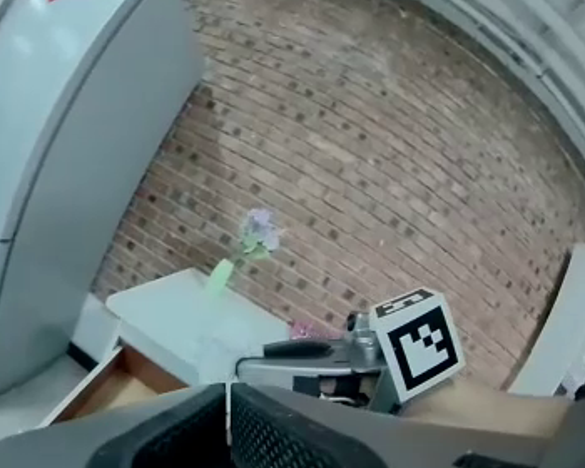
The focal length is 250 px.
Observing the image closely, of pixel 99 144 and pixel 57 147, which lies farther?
pixel 99 144

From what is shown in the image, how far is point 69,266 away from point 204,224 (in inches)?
22.90

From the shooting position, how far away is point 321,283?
3.587 ft

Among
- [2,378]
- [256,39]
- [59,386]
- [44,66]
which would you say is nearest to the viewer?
[44,66]

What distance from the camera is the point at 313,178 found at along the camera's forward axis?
1.099 metres

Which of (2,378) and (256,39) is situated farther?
(256,39)

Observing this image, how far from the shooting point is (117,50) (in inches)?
19.20

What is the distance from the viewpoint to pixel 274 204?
1.077m

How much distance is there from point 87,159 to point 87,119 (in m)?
0.128

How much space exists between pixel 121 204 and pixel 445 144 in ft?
4.930

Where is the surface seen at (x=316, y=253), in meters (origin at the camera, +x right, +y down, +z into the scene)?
(0.105, 0.081, 1.093)

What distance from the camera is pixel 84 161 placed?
0.573m

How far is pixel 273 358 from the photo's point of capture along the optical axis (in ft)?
0.771

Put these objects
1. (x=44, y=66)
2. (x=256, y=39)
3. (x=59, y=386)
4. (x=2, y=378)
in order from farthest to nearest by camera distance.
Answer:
1. (x=256, y=39)
2. (x=59, y=386)
3. (x=2, y=378)
4. (x=44, y=66)

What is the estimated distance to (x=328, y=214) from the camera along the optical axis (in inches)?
43.42

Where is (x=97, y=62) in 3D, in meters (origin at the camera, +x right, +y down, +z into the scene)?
(-0.444, -0.448, 0.447)

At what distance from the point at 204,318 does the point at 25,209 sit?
1.884 ft

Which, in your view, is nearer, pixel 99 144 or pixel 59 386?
pixel 99 144

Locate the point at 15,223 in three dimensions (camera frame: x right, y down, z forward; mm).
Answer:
(-680, -52, 398)

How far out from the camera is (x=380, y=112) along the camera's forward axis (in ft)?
3.749

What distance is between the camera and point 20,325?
50.6 cm

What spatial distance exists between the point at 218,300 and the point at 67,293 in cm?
64.6

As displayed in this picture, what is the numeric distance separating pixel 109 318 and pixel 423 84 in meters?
1.915
